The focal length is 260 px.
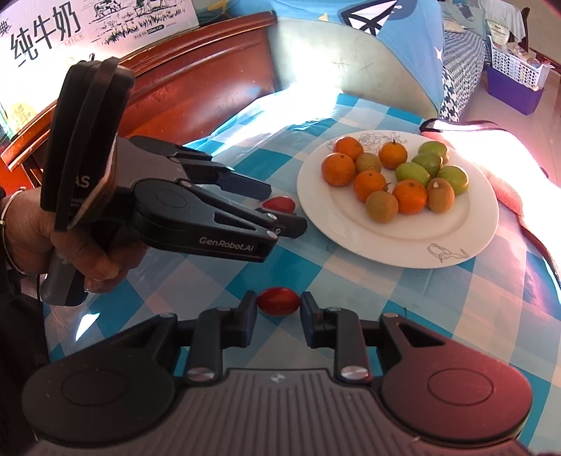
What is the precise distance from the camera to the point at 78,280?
147 millimetres

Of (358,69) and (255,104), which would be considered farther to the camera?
(255,104)

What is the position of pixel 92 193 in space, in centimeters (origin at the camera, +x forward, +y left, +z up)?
(10.3, 9.0, 2.1)

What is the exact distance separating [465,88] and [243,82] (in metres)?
0.686

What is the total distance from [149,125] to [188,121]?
0.067 m

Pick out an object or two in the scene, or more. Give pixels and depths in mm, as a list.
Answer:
- blue checked tablecloth (403,290): 169 mm
- cherry tomato (279,301): 129 mm

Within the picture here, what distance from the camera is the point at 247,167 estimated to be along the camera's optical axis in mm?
305

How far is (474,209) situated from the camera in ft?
0.618

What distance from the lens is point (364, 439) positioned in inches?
1.41

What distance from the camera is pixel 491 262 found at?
0.164 meters

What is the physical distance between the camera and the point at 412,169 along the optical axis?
0.697 feet

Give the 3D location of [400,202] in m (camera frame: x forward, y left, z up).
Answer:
(0.199, -0.102, 0.028)

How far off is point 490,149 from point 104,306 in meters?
0.466

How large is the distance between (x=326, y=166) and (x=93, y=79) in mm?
203

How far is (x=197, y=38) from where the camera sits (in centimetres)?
28.5

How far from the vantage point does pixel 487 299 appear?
14.7 cm

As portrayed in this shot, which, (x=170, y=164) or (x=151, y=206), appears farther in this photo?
(x=170, y=164)

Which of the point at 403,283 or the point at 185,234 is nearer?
the point at 185,234
